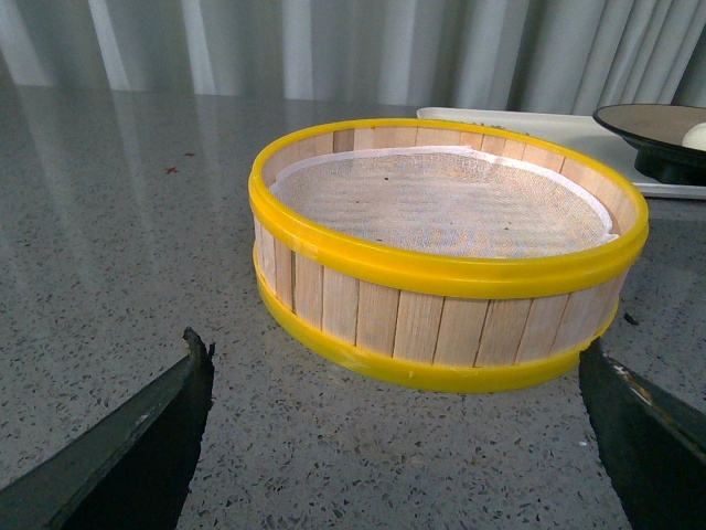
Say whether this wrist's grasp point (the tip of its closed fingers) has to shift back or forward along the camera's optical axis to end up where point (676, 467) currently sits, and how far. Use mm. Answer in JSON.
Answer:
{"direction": "back", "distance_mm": 29}

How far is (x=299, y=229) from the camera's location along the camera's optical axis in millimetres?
189

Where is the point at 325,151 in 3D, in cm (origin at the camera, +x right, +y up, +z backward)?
(-2.0, 9.0, -33.2)

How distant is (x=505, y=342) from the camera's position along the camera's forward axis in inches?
7.34

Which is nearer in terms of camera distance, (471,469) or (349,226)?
(471,469)

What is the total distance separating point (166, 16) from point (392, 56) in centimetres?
35.4

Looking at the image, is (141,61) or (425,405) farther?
(141,61)

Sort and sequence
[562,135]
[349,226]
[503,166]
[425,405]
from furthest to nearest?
1. [562,135]
2. [503,166]
3. [349,226]
4. [425,405]

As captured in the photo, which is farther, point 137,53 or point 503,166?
point 137,53

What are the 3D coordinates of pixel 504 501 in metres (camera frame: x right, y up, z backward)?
(0.054, -0.082, -0.155)

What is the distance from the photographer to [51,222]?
0.32m

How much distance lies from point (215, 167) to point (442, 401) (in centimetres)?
33.9

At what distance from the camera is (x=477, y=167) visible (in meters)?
0.35

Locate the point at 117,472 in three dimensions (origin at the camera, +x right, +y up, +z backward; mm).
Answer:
(-35, -30, -65)

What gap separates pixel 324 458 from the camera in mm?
167

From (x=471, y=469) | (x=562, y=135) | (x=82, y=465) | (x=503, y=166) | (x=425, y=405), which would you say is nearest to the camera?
(x=82, y=465)

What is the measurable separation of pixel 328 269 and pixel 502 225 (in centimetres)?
14.8

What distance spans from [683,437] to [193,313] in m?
0.22

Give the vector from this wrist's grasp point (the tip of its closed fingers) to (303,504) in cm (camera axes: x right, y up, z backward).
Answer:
(-2.6, -5.9, -5.0)

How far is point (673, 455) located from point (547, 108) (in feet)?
2.43

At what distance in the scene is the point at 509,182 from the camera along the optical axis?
1.103 feet

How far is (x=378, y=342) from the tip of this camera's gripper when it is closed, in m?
0.09

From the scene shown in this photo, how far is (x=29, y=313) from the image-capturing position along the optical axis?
9.14 inches

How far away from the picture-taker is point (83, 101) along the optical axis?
668 mm

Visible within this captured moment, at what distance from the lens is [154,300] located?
9.67 inches

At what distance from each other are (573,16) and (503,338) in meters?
0.64

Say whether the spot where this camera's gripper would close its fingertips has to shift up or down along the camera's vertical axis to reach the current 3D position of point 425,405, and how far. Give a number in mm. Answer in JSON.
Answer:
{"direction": "down", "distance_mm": 37}
